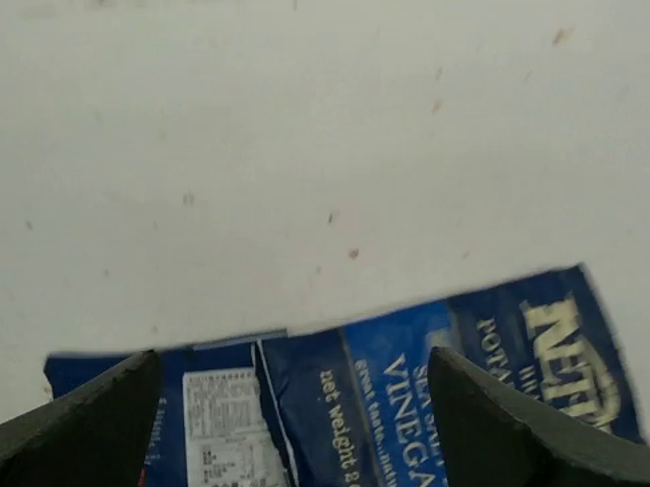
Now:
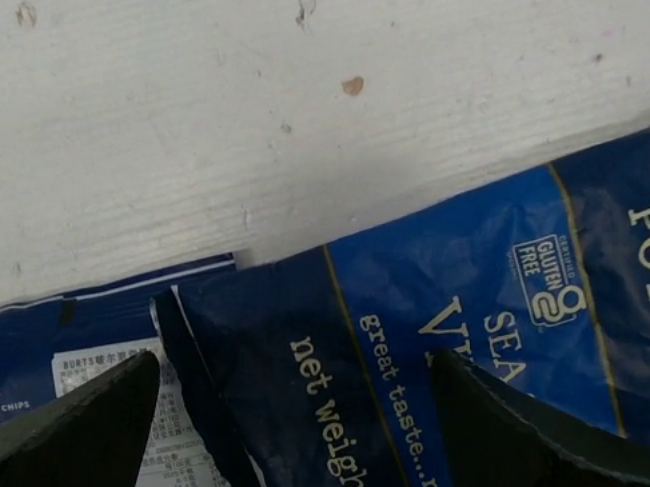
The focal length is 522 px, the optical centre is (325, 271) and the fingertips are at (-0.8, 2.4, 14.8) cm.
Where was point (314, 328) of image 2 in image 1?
[332, 367]
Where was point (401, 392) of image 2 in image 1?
[376, 406]
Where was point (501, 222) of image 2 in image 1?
[422, 321]
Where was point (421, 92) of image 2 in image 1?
[386, 260]
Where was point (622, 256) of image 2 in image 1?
[475, 343]
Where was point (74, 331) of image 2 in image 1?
[195, 362]
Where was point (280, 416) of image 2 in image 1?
[310, 414]
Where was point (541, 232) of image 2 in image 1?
[441, 327]
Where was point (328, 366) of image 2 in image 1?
[338, 387]
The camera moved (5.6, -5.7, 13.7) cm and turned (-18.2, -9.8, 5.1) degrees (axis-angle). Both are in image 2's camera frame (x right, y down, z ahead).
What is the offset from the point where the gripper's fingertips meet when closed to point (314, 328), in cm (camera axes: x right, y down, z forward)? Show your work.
In image 1: (332, 367)
Lens distortion: small
Corrected for the turn = (332, 367) rotated by (18.2, 9.8, -5.1) degrees = (424, 195)
Shift in y = 195 - 328 = -133 px
Pixels from centre = 195 - 271 = -76 px
Depth = (focal length · move down - pixels from centre · move ahead) / shift = (522 · (-5.7) - (-76) · 13.7) / (-133) = (-2975.4 - (-1041.2)) / (-133) = -1934.2 / (-133) = 14.5 cm
Right of the camera = (x - centre x) · depth / focal length = (314 - 325) · 14.5 / 522 = -0.3 cm
Down from the camera = (y - centre y) · depth / focal length = (328 - 271) · 14.5 / 522 = 1.6 cm
From the fingertips = (right, down, depth) - fingertips = (-0.3, 1.6, 14.5) - (-0.8, 2.4, 14.8) = (0.5, -0.8, -0.3) cm
Between the fingers? yes
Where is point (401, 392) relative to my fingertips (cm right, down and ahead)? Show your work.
In image 1: (376, 406)
Lens distortion: small
Corrected for the turn = (376, 406) rotated by (18.2, 9.8, -5.1) degrees = (471, 230)
Shift in y = 230 - 392 = -162 px
Pixels from centre = 230 - 271 = -41 px
Depth = (focal length · move down - pixels from centre · move ahead) / shift = (522 · (-5.7) - (-41) · 13.7) / (-162) = (-2975.4 - (-561.7)) / (-162) = -2413.7 / (-162) = 14.9 cm
Right of the camera = (x - centre x) · depth / focal length = (401 - 325) · 14.9 / 522 = 2.2 cm
Down from the camera = (y - centre y) · depth / focal length = (392 - 271) · 14.9 / 522 = 3.5 cm
From the fingertips = (right, down, depth) - fingertips = (2.2, 3.5, 14.9) - (-0.8, 2.4, 14.8) = (3.0, 1.1, 0.1) cm
Between the fingers? maybe
